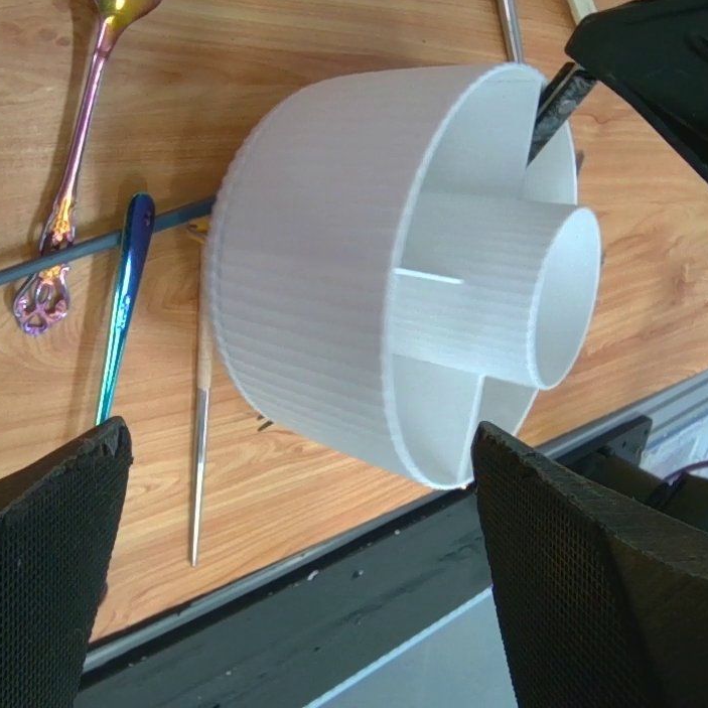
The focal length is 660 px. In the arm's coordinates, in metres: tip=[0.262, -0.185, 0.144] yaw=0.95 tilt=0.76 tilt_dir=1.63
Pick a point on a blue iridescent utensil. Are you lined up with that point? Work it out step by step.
Blue iridescent utensil: pixel (138, 228)
Spot straight below the gripper: (87, 279)
Offset right in the picture ~ 0.017 m
Offset up in the picture ~ 0.021 m
Picture right, in the arm's axes = (cos(yaw), sin(yaw)) = (cos(0.95), sin(0.95)) = (0.582, 0.813)
Picture up, in the arm's axes = (-sin(yaw), cos(yaw)) = (-0.813, 0.582)
Move = offset right * picture right + offset up * picture up = 0.017 * (0.582, 0.813) + 0.021 * (-0.813, 0.582) = (-0.007, 0.026) m
Target = tip + move = (0.262, -0.185) + (-0.007, 0.026) = (0.255, -0.159) m
Distance to move = sqrt((-0.007)**2 + 0.026**2) = 0.027 m
Lined up (within 0.02 m)? 0.027 >= 0.02, so no
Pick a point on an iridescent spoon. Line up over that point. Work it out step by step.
Iridescent spoon: pixel (44, 301)
Spot straight below the gripper: (87, 279)
Offset right in the picture ~ -0.018 m
Offset up in the picture ~ -0.004 m
Picture right, in the arm's axes = (cos(yaw), sin(yaw)) = (cos(0.95), sin(0.95)) = (0.582, 0.813)
Picture up, in the arm's axes = (-sin(yaw), cos(yaw)) = (-0.813, 0.582)
Move = offset right * picture right + offset up * picture up = -0.018 * (0.582, 0.813) + (-0.004) * (-0.813, 0.582) = (-0.007, -0.017) m
Target = tip + move = (0.262, -0.185) + (-0.007, -0.017) = (0.255, -0.202) m
Distance to move = sqrt((-0.007)**2 + (-0.017)**2) = 0.018 m
Lined up before the move (within 0.02 m)? 0.018 < 0.02, so yes
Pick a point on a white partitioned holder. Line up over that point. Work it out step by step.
White partitioned holder: pixel (474, 271)
Spot straight below the gripper: (87, 279)
Offset right in the picture ~ 0.105 m
Offset up in the picture ~ 0.010 m
Picture right, in the arm's axes = (cos(yaw), sin(yaw)) = (cos(0.95), sin(0.95)) = (0.582, 0.813)
Picture up, in the arm's axes = (-sin(yaw), cos(yaw)) = (-0.813, 0.582)
Move = offset right * picture right + offset up * picture up = 0.105 * (0.582, 0.813) + 0.010 * (-0.813, 0.582) = (0.053, 0.091) m
Target = tip + move = (0.262, -0.185) + (0.053, 0.091) = (0.315, -0.094) m
Distance to move = sqrt(0.053**2 + 0.091**2) = 0.105 m
Lined up before the move (within 0.02 m)? 0.105 >= 0.02, so no
